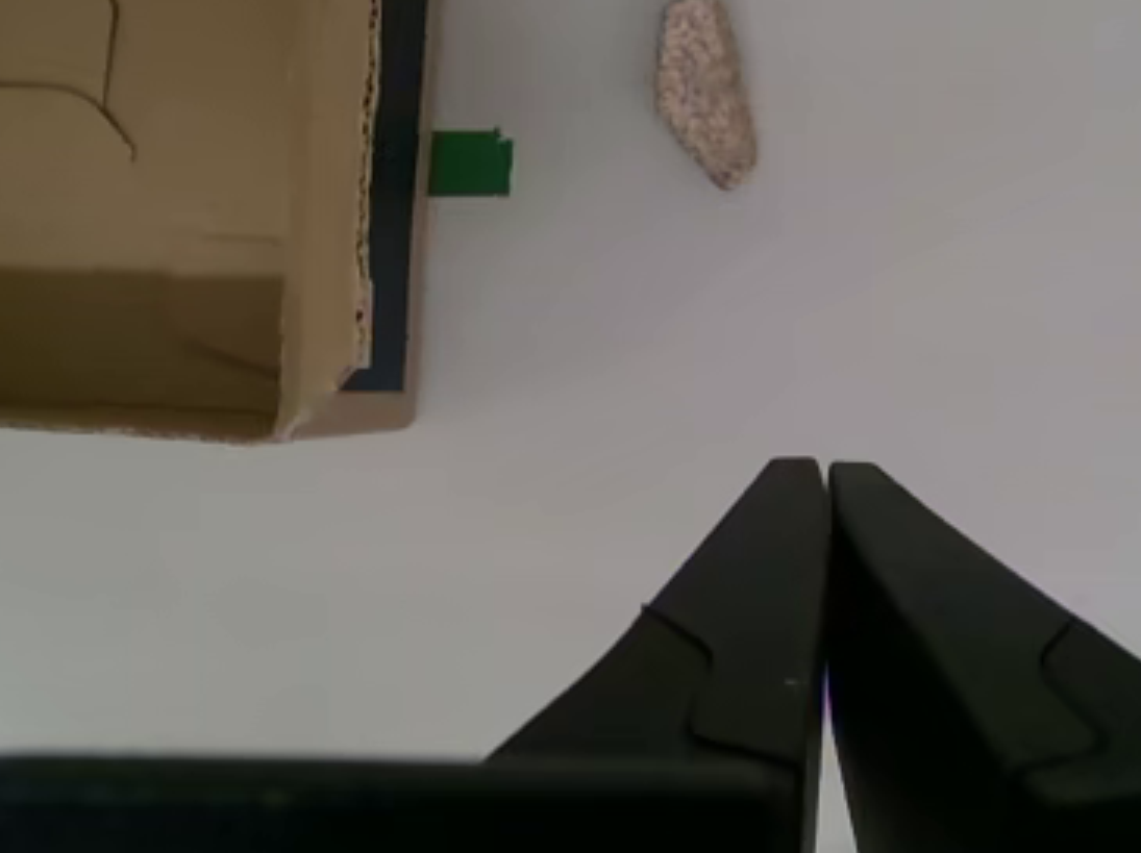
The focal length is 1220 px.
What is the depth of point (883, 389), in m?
0.432
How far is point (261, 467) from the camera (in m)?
0.460
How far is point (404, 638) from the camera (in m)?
0.448
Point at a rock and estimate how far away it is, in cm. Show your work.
Pixel: (704, 98)
Endpoints: (657, 103), (742, 85)
Apparent span = sqrt((742 - 657)**2 + (103 - 85)**2) = 87 px
Physical span ~ 3.1 cm
Depth = focal length * physical span / apparent span = 1220 * 3.1 / 87 = 43.5 cm
